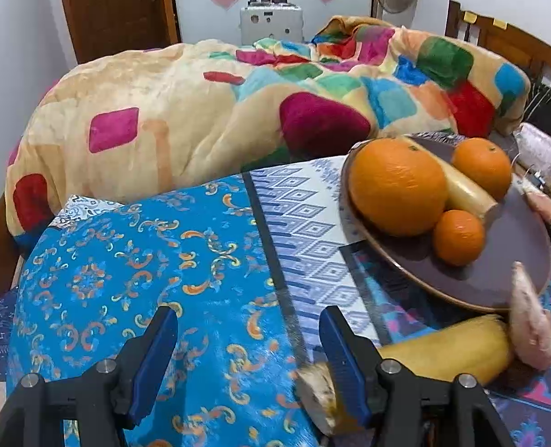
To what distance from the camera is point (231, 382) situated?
118 millimetres

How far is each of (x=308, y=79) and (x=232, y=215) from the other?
0.431 metres

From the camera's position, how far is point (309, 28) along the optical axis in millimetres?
1629

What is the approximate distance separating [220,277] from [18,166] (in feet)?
1.693

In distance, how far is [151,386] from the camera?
7.4 centimetres

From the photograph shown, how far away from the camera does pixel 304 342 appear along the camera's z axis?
5.28 inches

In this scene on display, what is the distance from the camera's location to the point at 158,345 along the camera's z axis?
0.087 m

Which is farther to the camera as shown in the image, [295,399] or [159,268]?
[159,268]

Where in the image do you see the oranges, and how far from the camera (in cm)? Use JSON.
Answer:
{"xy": [398, 186], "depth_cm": 14.2}

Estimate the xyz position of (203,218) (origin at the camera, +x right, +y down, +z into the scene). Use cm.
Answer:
(-5.2, -0.4, 19.8)

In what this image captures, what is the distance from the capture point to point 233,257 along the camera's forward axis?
17.3 centimetres

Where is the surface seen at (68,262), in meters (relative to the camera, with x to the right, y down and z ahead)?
(-0.158, 0.028, 0.170)

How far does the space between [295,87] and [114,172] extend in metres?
0.296

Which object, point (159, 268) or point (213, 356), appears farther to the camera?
point (159, 268)

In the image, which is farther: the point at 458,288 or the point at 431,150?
the point at 431,150

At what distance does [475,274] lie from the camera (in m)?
0.150

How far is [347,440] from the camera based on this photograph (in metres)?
0.095

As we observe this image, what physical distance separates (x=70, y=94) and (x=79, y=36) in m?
2.150
